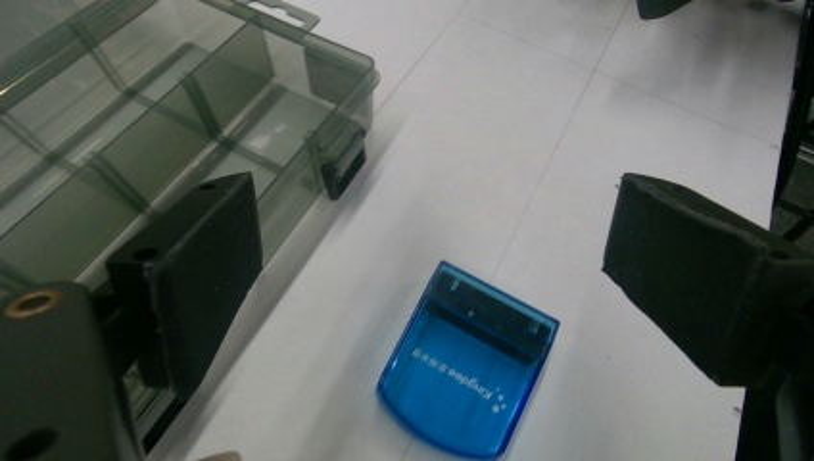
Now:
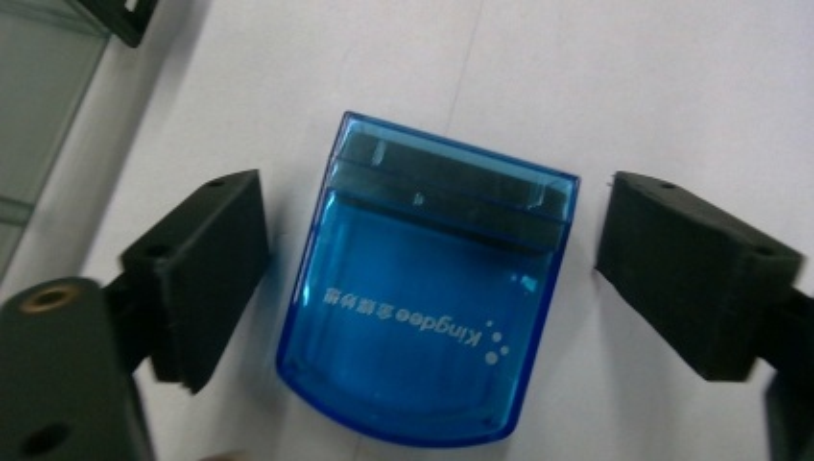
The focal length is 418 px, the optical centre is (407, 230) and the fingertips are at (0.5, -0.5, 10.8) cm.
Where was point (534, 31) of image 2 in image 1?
[551, 236]
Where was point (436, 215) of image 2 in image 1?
[479, 323]
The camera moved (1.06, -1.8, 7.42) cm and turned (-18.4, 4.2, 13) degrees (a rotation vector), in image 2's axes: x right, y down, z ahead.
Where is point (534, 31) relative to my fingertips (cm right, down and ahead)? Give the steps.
Match in image 1: (551, 236)
Lens distortion: small
Without the rotation = (551, 236) rotated by (18.4, -4.2, -13) degrees = (507, 69)
Parallax in y = 69 - 31 = 38 px
Pixels from centre = 69 - 230 = -161 px
Depth = (focal length * move down - pixels from centre * move ahead) / parallax = (418 * (-1.8) - (-161) * 7.42) / 38 = (-752.4 - (-1194.62)) / 38 = 442.22 / 38 = 11.6 cm
Right of the camera = (x - centre x) * depth / focal length = (534 - 407) * 11.6 / 418 = 3.5 cm
Down from the camera = (y - centre y) * depth / focal length = (31 - 230) * 11.6 / 418 = -5.5 cm
From the fingertips = (right, down, depth) - fingertips = (3.5, -5.5, 11.6) - (0.5, -0.5, 10.8) = (3.0, -5.0, 0.8) cm
Between the fingers? no
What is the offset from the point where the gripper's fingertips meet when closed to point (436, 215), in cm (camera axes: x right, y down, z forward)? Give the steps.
Match in image 1: (479, 323)
Lens distortion: small
Without the rotation = (479, 323) rotated by (18.4, -4.2, -13) degrees = (451, 173)
Parallax in y = 173 - 215 = -42 px
Pixels from centre = 173 - 230 = -57 px
Depth = (focal length * move down - pixels from centre * move ahead) / parallax = (418 * (-1.8) - (-57) * 7.42) / (-42) = (-752.4 - (-422.94)) / (-42) = -329.46 / (-42) = 7.8 cm
Right of the camera = (x - centre x) * depth / focal length = (436 - 407) * 7.8 / 418 = 0.5 cm
Down from the camera = (y - centre y) * depth / focal length = (215 - 230) * 7.8 / 418 = -0.3 cm
From the fingertips = (right, down, depth) - fingertips = (0.5, -0.3, 7.8) - (0.5, -0.5, 10.8) = (0.0, 0.2, -3.0) cm
Between the fingers? maybe
